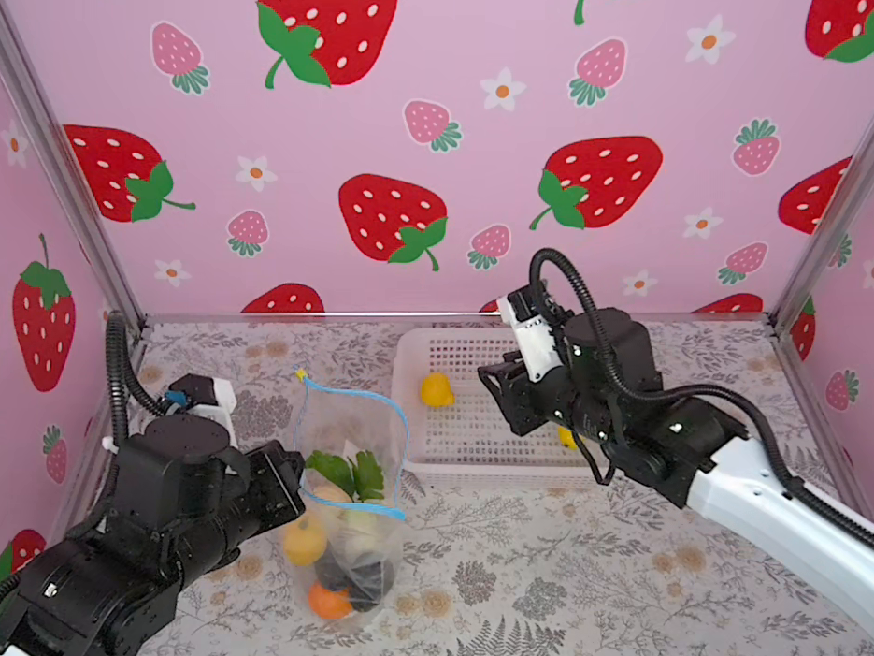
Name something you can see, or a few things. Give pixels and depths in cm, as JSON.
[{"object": "dark purple eggplant", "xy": [365, 580], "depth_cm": 80.5}, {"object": "clear zip bag blue zipper", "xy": [360, 449], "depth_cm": 85.0}, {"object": "white chinese cabbage", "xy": [352, 535], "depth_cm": 87.6}, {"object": "yellow mango", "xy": [303, 546], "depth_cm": 85.1}, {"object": "orange mandarin", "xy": [330, 604], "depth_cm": 85.2}]
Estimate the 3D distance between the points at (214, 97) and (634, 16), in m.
0.57
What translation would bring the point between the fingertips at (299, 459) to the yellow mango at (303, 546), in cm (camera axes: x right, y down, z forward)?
-2.9, 12.9, 18.4
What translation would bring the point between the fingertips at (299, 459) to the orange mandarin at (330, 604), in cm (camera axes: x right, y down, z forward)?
0.5, 20.3, 18.5
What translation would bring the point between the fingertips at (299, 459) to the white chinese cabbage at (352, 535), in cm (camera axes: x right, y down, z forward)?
3.1, 12.1, 20.9
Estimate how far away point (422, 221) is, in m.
1.14
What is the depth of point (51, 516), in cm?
103.3
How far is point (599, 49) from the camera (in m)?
0.92
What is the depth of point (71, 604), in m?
0.42
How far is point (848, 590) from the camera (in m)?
0.47
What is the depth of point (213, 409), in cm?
58.3
